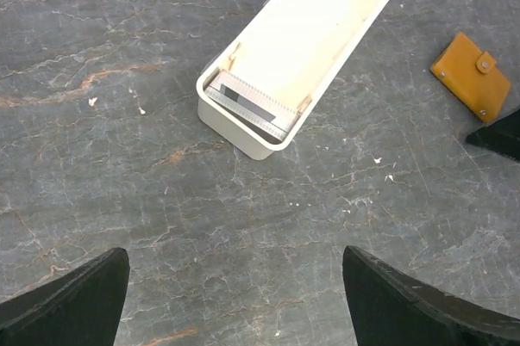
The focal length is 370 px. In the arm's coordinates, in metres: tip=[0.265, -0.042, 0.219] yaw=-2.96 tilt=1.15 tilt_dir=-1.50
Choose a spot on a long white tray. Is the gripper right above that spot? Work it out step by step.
Long white tray: at (290, 51)
Spot straight below the gripper: (182, 283)
Gap right in the picture ≈ 0.113 m
Gap up in the picture ≈ 0.260 m
Picture right, in the arm's axes = (cos(yaw), sin(yaw)) = (cos(-2.96), sin(-2.96)) = (-0.984, -0.181)
Picture up, in the arm's axes = (-sin(yaw), cos(yaw)) = (0.181, -0.984)
Move = gap right × picture right + gap up × picture up = 0.113 × (-0.984, -0.181) + 0.260 × (0.181, -0.984) = (-0.064, -0.276) m
Target = tip + move = (0.265, -0.042) + (-0.064, -0.276) = (0.201, -0.318) m
Distance to move = √((-0.064)² + (-0.276)²) = 0.283 m
Lined up (within 0.02 m)? 0.283 ≥ 0.02, so no
